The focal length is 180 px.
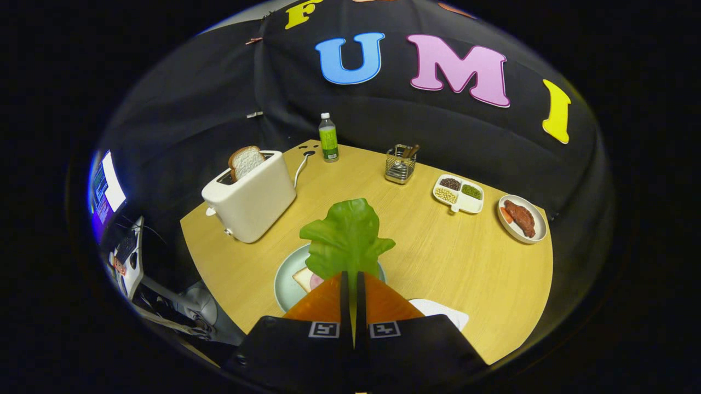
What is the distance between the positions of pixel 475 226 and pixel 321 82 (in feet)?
2.814

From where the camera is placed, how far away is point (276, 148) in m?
1.013

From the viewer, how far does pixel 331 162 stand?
0.664m

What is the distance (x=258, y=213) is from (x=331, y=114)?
624 mm

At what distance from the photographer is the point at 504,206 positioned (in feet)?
1.296

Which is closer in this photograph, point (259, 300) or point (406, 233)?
point (259, 300)

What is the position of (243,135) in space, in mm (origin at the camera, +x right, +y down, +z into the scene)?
(-657, -465, 833)

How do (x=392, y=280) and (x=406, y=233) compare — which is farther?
(x=406, y=233)

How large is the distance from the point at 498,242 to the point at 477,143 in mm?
393

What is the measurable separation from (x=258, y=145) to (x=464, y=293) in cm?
123.5

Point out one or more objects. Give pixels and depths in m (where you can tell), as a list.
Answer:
- round pale-green plate (286, 282): 0.277 m
- white toaster (252, 198): 0.335 m
- wooden counter (449, 257): 0.320 m
- flat green lettuce leaf (347, 241)

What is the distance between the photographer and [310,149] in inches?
31.03

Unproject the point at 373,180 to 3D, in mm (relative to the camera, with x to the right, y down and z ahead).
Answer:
(55, -86, 556)

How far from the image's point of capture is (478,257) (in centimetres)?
30.5

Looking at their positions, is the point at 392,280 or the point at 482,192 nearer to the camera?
the point at 392,280

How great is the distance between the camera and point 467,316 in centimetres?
20.4

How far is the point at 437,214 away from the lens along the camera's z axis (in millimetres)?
421

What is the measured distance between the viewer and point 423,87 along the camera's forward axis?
45.1 centimetres
